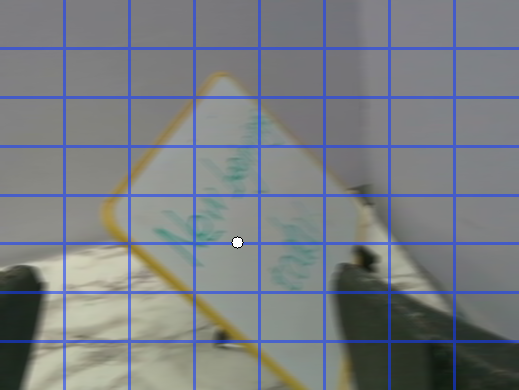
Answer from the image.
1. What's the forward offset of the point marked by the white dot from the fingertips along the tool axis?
~20.8 centimetres
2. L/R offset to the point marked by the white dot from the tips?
Right 3.8 centimetres
